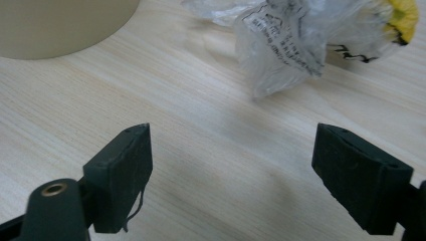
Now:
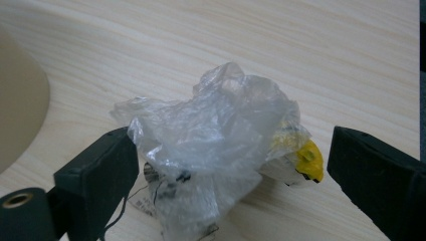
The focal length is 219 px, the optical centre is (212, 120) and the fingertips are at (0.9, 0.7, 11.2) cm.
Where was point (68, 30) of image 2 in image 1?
out of view
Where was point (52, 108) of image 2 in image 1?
[144, 1]
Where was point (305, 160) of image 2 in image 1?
[399, 13]
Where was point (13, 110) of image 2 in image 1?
out of view
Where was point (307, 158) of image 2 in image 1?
[402, 10]
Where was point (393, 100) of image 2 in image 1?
out of view
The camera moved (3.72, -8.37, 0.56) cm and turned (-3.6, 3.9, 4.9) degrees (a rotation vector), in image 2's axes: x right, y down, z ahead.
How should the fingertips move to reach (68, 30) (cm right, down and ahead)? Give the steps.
Same point in image 1: out of view, so can't triangulate
Estimated depth ≈ 20.1 cm
Right of the camera = (x - centre x) × depth / focal length = (68 - 212) × 20.1 / 219 = -13.2 cm
Down from the camera = (y - centre y) × depth / focal length = (30 - 120) × 20.1 / 219 = -8.3 cm
Offset = (right, down, depth) - fingertips = (-13.2, -8.3, 20.1) - (0.9, 0.7, 11.2) = (-14.1, -9.0, 8.9) cm
Would the fingertips close on that exact spot? no
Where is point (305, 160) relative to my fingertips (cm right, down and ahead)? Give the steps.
Same point in image 1: (399, 13)
Lens distortion: small
Corrected for the turn = (399, 13) rotated by (3.6, -3.9, -4.9) degrees = (370, -13)
Parallax in y = -13 - 160 = -173 px
Pixels from centre = -13 - 120 = -133 px
Depth = (focal length × move down - pixels from centre × move ahead) / parallax = (219 × (-8.37) - (-133) × 0.56) / (-173) = (-1833.03 - (-74.48)) / (-173) = -1758.55 / (-173) = 10.2 cm
Right of the camera = (x - centre x) × depth / focal length = (305 - 212) × 10.2 / 219 = 4.3 cm
Down from the camera = (y - centre y) × depth / focal length = (160 - 120) × 10.2 / 219 = 1.9 cm
Offset = (right, down, depth) - fingertips = (4.3, 1.9, 10.2) - (0.9, 0.7, 11.2) = (3.4, 1.2, -1.0) cm
Would the fingertips close on that exact spot? maybe
